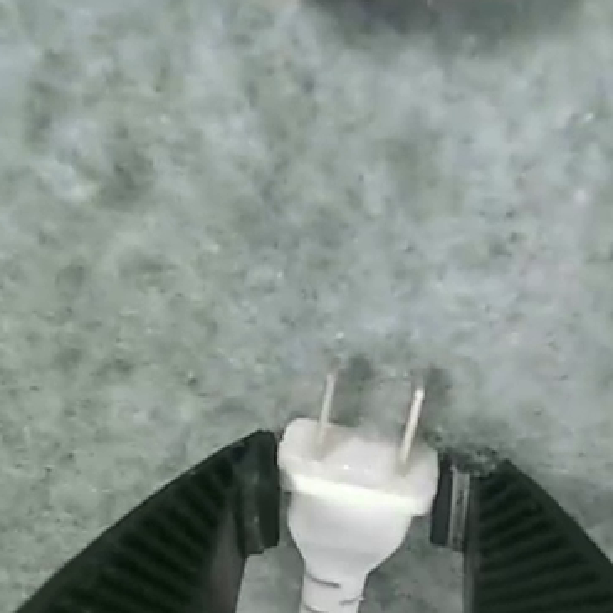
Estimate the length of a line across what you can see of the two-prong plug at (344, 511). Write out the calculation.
Physical size ≈ 2.4 cm
Opposite edges: (287, 518), (434, 501)
Apparent size = √((434 - 287)² + (518 - 501)²) = 148 px
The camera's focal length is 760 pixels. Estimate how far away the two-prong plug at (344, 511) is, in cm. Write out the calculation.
Depth = focal length · physical size / apparent size = 760 · 2.4 / 148 = 12.3 cm
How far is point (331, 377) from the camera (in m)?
0.13
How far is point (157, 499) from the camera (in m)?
0.11
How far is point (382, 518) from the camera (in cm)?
11.9
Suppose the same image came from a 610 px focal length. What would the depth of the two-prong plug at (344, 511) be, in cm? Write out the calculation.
Depth = focal length · physical size / apparent size = 610 · 2.4 / 148 = 9.9 cm
